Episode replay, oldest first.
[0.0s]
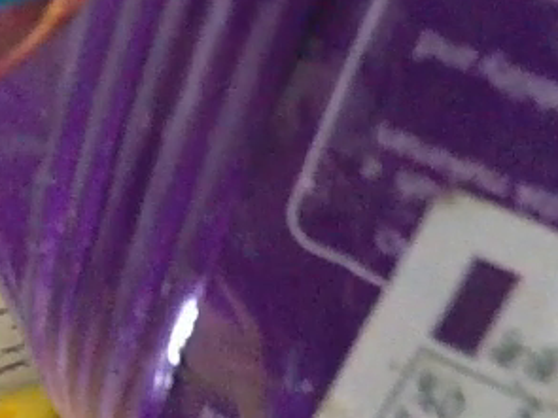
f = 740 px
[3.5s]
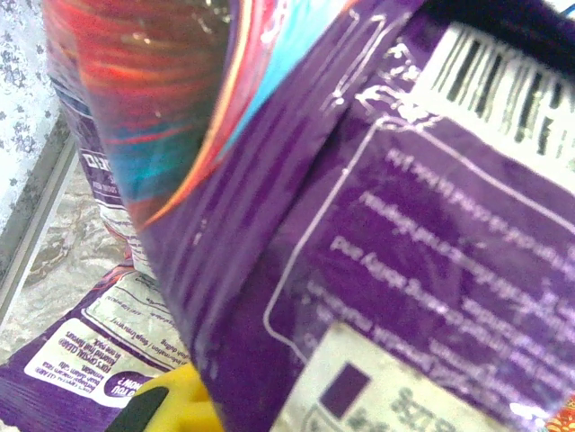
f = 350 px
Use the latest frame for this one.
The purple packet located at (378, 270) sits 52 mm from the camera.
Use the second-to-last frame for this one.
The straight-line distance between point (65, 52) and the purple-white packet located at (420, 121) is 28 mm.
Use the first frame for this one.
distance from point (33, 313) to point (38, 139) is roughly 18 mm
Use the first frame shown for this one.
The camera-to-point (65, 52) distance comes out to 57 mm.
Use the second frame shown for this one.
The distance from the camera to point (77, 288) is 432 mm.
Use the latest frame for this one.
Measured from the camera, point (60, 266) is 440 mm away.
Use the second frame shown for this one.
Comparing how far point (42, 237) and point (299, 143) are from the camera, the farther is point (42, 237).
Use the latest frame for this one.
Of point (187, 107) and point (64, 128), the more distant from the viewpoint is point (64, 128).
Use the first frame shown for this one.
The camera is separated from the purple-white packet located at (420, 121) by 48 mm.
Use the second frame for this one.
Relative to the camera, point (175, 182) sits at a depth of 64 mm.
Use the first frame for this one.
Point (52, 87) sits 59 mm from the camera.
